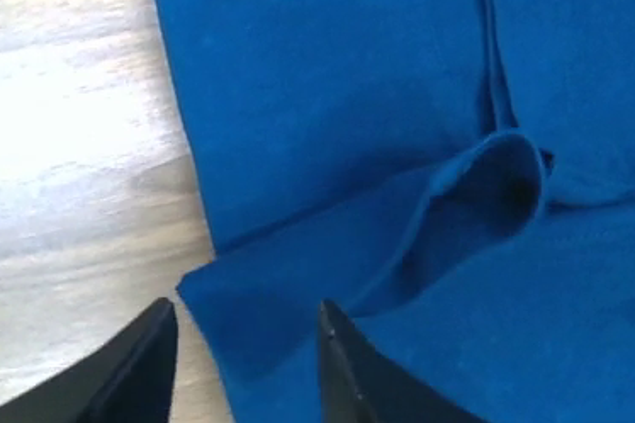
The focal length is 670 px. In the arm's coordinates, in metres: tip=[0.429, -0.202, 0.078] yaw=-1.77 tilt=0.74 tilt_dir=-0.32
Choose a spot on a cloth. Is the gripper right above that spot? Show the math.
Cloth: at (491, 53)
Where the gripper would land: (234, 280)
Error right in the image ~ 0.075 m
Error up in the image ~ 0.062 m
Image right, in the arm's axes = (cos(yaw), sin(yaw)) = (cos(-1.77), sin(-1.77)) = (-0.198, -0.980)
Image up, in the arm's axes = (-sin(yaw), cos(yaw)) = (0.980, -0.198)
Move = error right * image right + error up * image up = 0.075 * (-0.198, -0.980) + 0.062 * (0.980, -0.198) = (0.046, -0.086) m
Goal = tip + move = (0.429, -0.202) + (0.046, -0.086) = (0.475, -0.288) m
Distance to move = sqrt(0.046**2 + (-0.086)**2) = 0.098 m
Lined up (within 0.02 m)? 0.098 >= 0.02, so no
